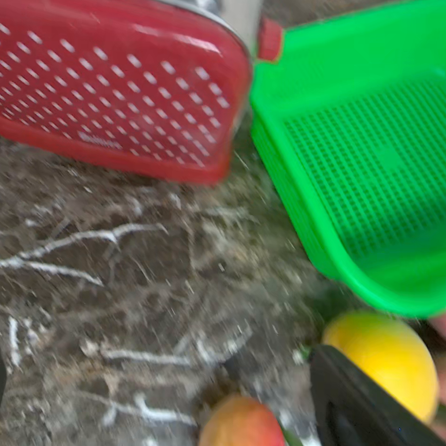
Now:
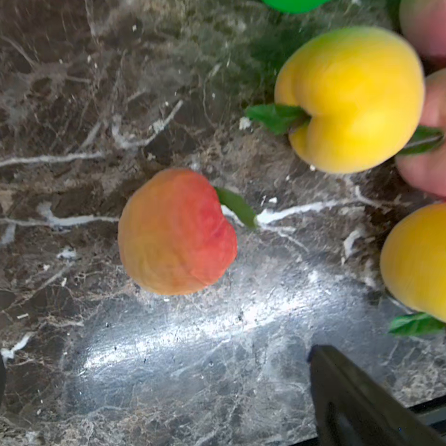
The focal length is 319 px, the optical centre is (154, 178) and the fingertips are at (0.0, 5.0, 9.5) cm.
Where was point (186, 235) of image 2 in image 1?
out of view
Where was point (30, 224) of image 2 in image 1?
[127, 411]
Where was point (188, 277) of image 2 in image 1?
out of view
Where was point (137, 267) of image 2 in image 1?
out of view
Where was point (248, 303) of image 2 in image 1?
out of view
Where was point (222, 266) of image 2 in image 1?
out of view
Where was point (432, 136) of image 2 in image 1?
out of view
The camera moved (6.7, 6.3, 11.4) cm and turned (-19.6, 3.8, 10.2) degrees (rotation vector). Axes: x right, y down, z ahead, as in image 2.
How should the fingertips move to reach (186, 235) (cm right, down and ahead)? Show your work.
Match in image 1: out of view, so can't triangulate
Depth by eye ≈ 16.7 cm
Right of the camera ≈ 1.7 cm
Down from the camera ≈ 2.8 cm
Offset = (right, down, depth) − fingertips = (1.7, 2.8, 16.7) − (0.0, 5.0, 9.5) = (1.7, -2.2, 7.2) cm
Is that point where the fingertips would close? no
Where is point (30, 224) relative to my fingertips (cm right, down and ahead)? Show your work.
Match in image 1: (127, 411)
Lens distortion: small
Without the rotation = (127, 411) rotated by (19.6, -3.8, -10.2) degrees = (138, 276)
Disparity in x = 138 − 30 = 108 px
Pixels from centre = 138 − 154 = -16 px
Depth = (focal length × move right − pixels from centre × move ahead) / disparity = (319 × 6.7 − (-16) × 11.4) / 108 = (2137.3 − (-182.4)) / 108 = 2319.7 / 108 = 21.5 cm
Right of the camera ≈ -8.4 cm
Down from the camera ≈ 2.9 cm
Offset = (right, down, depth) − fingertips = (-8.4, 2.9, 21.5) − (0.0, 5.0, 9.5) = (-8.4, -2.1, 12.0) cm
Is that point where the fingertips would close? no
